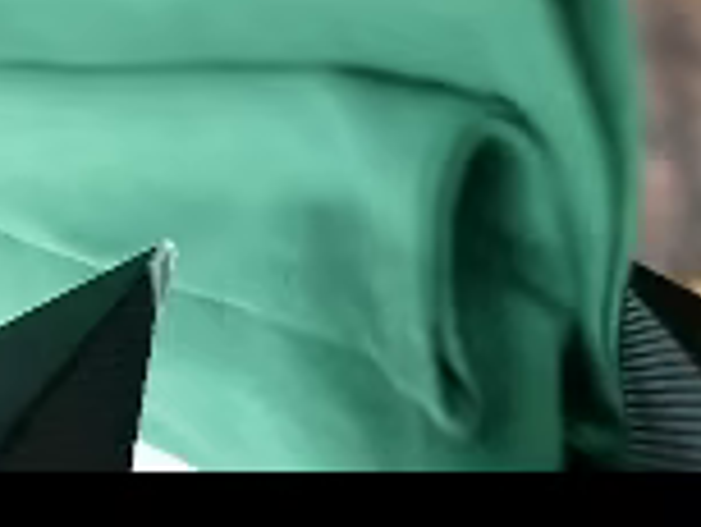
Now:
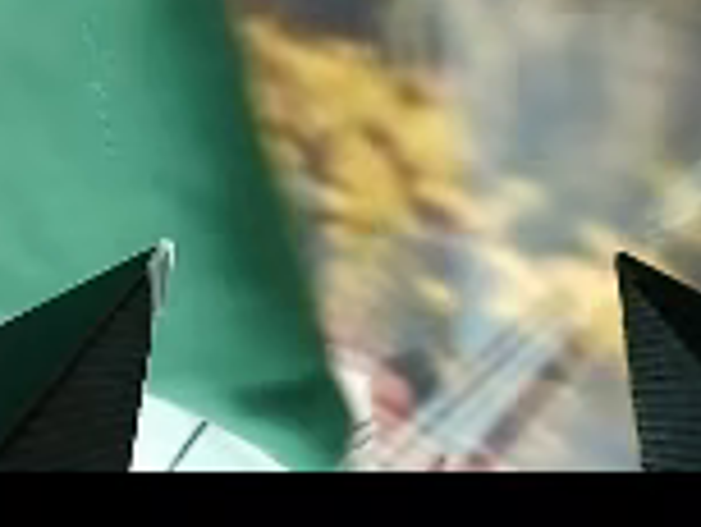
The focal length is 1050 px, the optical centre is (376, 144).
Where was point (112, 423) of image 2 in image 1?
on the gripper
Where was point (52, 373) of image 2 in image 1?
on the gripper
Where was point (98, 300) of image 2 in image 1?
on the gripper
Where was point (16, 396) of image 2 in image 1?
on the gripper
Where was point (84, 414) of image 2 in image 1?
on the gripper
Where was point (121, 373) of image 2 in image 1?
on the gripper
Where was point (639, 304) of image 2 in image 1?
on the gripper
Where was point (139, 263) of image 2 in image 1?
on the gripper
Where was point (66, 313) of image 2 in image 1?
on the gripper
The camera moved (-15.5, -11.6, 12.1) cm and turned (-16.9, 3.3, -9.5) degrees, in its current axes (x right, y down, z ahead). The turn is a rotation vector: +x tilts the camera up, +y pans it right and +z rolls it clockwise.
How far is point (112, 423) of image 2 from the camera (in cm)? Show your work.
Same point in image 1: it moves with the camera, so can't triangulate
Depth ~ 17.0 cm
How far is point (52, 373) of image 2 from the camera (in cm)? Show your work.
Same point in image 1: it moves with the camera, so can't triangulate
Depth ~ 14.5 cm
